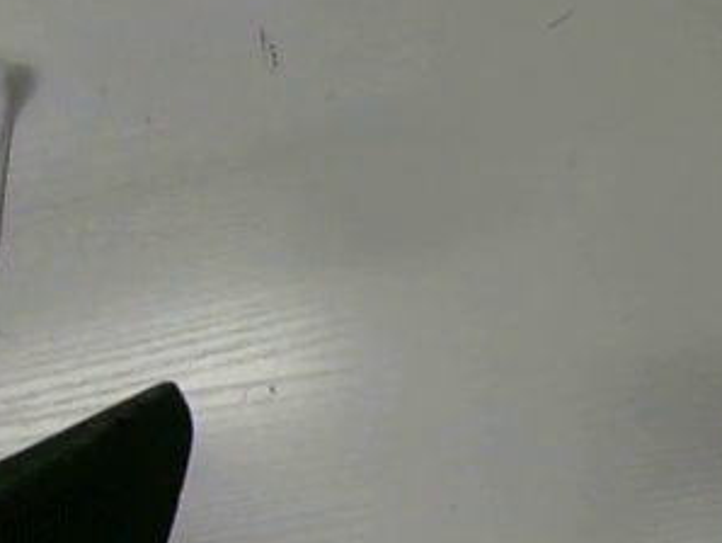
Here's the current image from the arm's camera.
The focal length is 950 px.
Guess how far pixel <565, 226> is from the lens. Round it. Say it as you would aloud.
Thirty-seven centimetres

Pixel <102, 241> — depth? Round it. Say it as you would aloud.
Forty-one centimetres

How far does the camera sit from pixel <66, 270>? Round it. Say it as you would aloud.
Forty-one centimetres

Report the depth value at pixel <139, 144>. Round it. Say it as you would aloud.
Forty-one centimetres

How far from the camera would you say pixel <362, 427> is? Round it. Say it as you would aloud.
Thirty-eight centimetres

